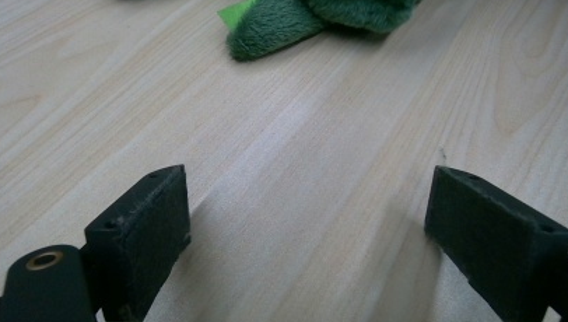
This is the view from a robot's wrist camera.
the plush cloth near 286,23 range from camera: 0.135 metres
depth to pixel 521,24: 0.154 metres
which nearer pixel 319,16 or pixel 490,163: pixel 490,163
farther target (pixel 48,237, pixel 549,258): pixel 48,237
lens-to-pixel 20,45 distance: 0.144 metres
pixel 504,45 z distance from camera: 0.147 metres
estimated 3D distance, pixel 521,24 to the plush cloth near 286,23: 0.121 metres
